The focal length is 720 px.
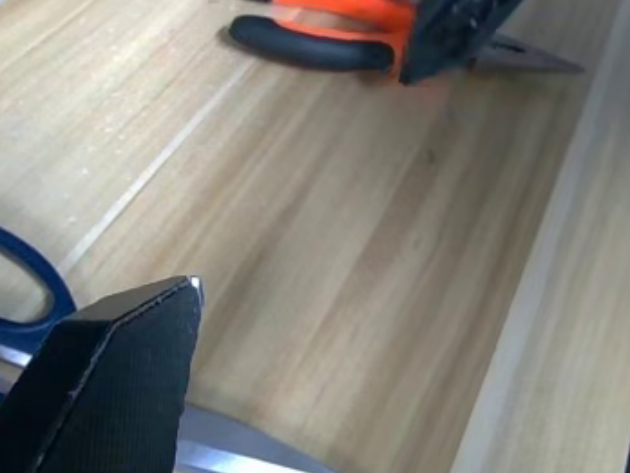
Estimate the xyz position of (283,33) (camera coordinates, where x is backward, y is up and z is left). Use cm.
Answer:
(-28.3, 8.0, 1.2)

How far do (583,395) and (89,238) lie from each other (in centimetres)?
16.8

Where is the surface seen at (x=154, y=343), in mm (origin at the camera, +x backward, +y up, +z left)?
(-87, -13, 19)

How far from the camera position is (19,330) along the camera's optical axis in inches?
8.19

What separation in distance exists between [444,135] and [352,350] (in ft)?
0.34

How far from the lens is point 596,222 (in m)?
0.27

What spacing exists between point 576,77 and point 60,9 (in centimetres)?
22.2

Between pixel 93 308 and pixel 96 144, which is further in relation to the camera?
pixel 96 144

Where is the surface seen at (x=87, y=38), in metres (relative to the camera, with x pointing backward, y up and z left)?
(-0.279, 0.075, 0.086)

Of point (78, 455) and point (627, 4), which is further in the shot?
point (627, 4)

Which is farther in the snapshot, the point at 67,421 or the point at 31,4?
the point at 31,4

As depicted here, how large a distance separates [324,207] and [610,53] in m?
0.18

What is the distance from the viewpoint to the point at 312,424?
0.687 ft

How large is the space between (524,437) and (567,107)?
0.16 metres

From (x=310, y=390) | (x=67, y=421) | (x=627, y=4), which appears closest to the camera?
(x=67, y=421)

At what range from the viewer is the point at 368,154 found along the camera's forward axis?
0.890 feet

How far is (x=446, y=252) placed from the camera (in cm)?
25.2

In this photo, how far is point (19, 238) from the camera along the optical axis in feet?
0.73

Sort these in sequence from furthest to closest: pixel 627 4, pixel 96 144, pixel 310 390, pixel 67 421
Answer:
pixel 627 4, pixel 96 144, pixel 310 390, pixel 67 421

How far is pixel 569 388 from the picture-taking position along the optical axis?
0.23 metres

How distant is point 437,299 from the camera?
240 millimetres

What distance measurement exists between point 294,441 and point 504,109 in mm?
169

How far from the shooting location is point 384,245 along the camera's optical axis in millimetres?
249
